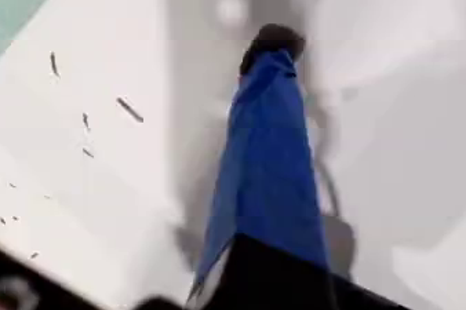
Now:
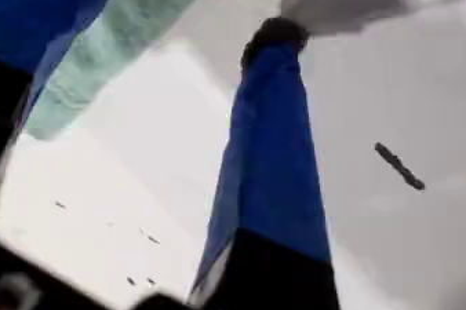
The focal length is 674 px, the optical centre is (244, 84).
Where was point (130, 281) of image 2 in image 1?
[1, 201]
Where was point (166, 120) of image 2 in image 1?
[13, 67]
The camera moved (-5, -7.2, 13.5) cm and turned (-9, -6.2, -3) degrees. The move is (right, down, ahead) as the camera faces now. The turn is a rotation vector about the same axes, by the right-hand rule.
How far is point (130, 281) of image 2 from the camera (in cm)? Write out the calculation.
Same point in image 1: (1, 201)
Lens distortion: small
With the camera's turn undone = (1, 201) rotated by (9, 6.2, 3) degrees = (81, 82)
Parallax in y = 82 - 281 = -199 px
Pixels from centre = 82 - 84 = -2 px
Depth = (focal length × move down - pixels from centre × move ahead) / parallax = (674 × (-7.2) - (-2) × 13.5) / (-199) = (-4852.8 - (-27)) / (-199) = -4825.8 / (-199) = 24.3 cm
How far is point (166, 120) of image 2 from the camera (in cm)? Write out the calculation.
Same point in image 1: (13, 67)
Lens distortion: small
With the camera's turn undone = (13, 67) rotated by (9, 6.2, 3) degrees = (93, -48)
Parallax in y = -48 - 120 = -168 px
Pixels from centre = -48 - 84 = -132 px
Depth = (focal length × move down - pixels from centre × move ahead) / parallax = (674 × (-7.2) - (-132) × 13.5) / (-168) = (-4852.8 - (-1782)) / (-168) = -3070.8 / (-168) = 18.3 cm
